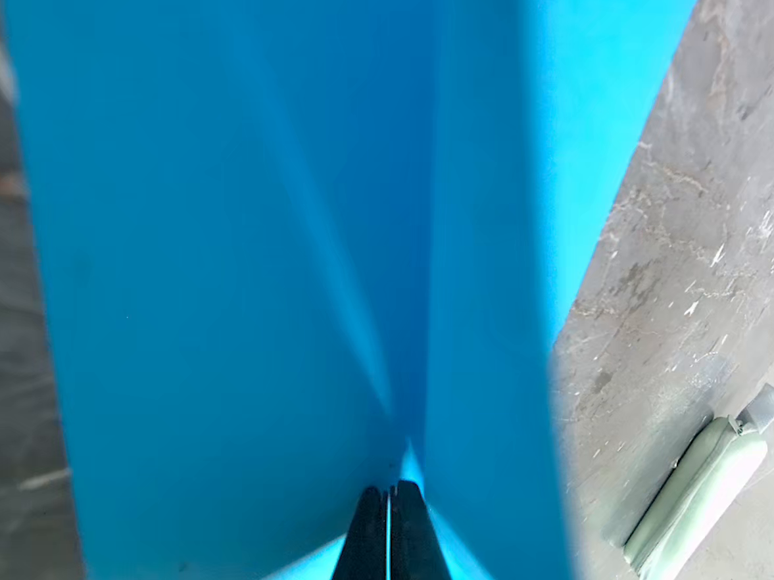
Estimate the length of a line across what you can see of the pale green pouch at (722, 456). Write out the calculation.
Real size ≈ 21.3 cm
Edges: (637, 575), (773, 387)
Size in the image = √((773 - 637)² + (575 - 387)²) = 232 px
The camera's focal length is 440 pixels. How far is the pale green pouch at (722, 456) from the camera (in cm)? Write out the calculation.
Distance from the camera = focal length × real size / size in the image = 440 × 21.3 / 232 = 40.4 cm
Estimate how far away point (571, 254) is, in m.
0.101
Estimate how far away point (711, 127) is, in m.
0.116
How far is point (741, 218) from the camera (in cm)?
16.9
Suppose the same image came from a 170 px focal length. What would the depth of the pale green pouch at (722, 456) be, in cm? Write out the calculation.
Distance from the camera = focal length × real size / size in the image = 170 × 21.3 / 232 = 15.6 cm
